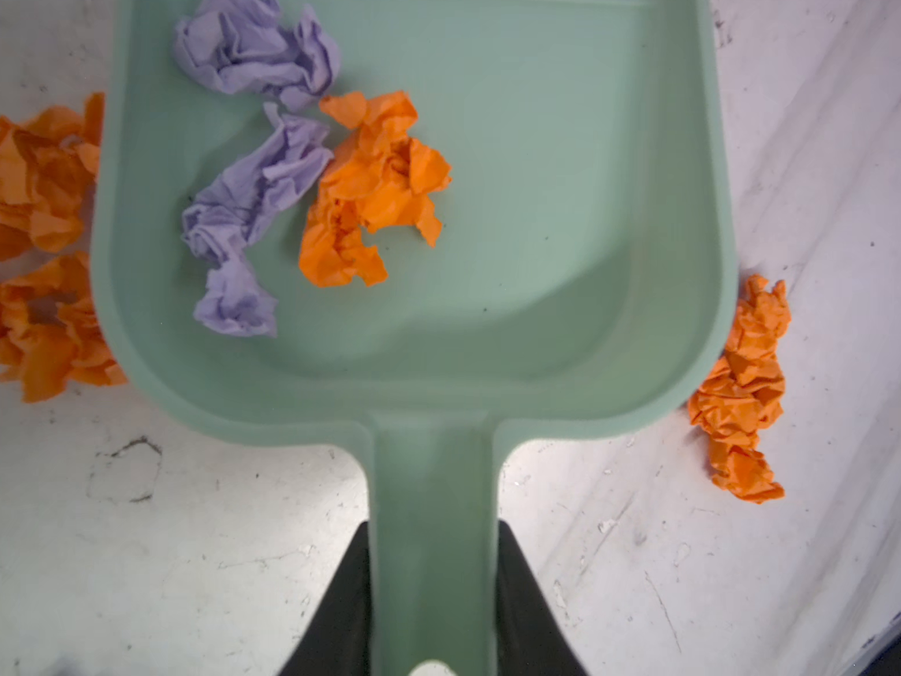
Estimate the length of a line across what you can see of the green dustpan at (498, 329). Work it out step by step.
Actual span ≈ 12.8 cm
Edges: (104, 329), (727, 329)
Span in the image = 727 − 104 = 623 px
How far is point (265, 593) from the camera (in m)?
0.140
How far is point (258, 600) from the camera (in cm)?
13.9
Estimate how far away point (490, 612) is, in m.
0.073
